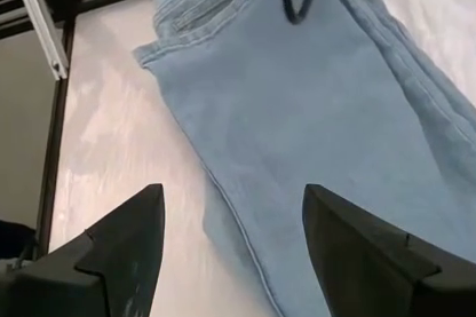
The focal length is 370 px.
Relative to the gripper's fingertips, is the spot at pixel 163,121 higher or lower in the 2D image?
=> Higher
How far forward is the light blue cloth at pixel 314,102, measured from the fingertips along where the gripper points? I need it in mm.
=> 266 mm
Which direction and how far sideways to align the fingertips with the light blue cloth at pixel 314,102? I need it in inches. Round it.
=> Right 4 in
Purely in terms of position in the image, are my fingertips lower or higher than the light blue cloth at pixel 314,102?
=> Lower
